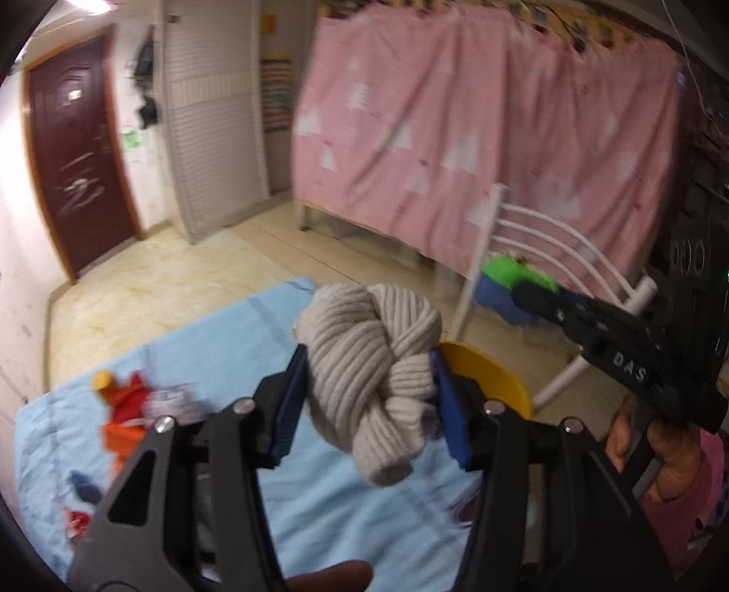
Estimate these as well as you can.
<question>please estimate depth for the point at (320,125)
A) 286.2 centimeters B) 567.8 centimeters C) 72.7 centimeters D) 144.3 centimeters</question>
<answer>D)</answer>
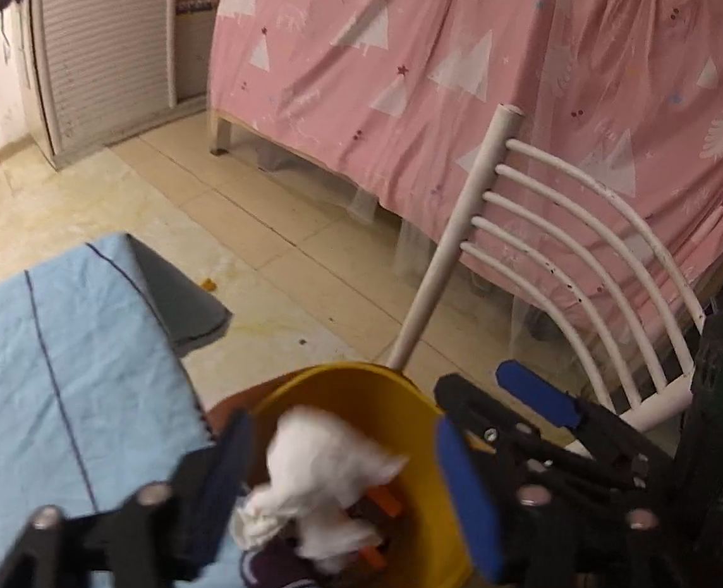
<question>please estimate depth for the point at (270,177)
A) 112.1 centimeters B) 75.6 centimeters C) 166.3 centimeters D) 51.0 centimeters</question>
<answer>C)</answer>
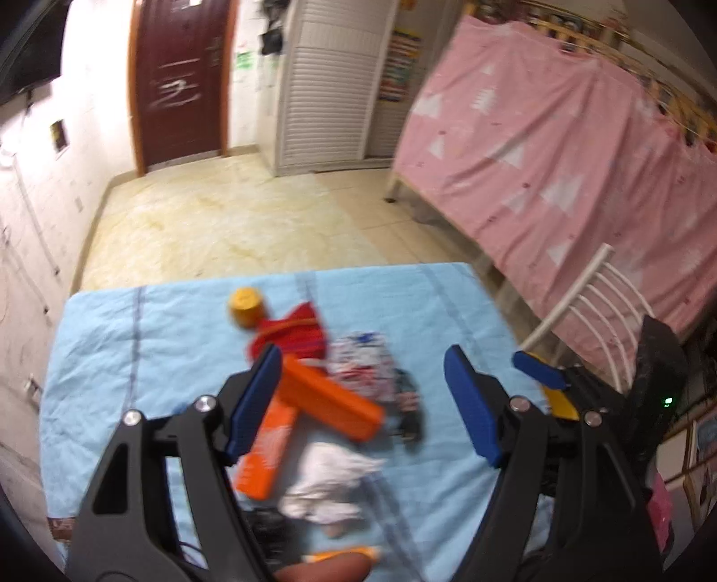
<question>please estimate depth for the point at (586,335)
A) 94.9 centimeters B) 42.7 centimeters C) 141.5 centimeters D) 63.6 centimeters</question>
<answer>A)</answer>
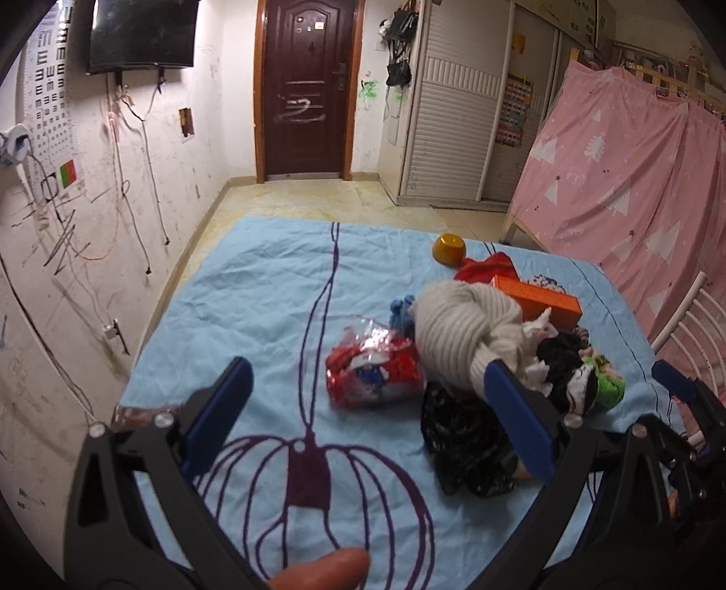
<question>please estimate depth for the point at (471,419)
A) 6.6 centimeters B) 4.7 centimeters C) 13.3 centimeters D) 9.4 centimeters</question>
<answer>C)</answer>
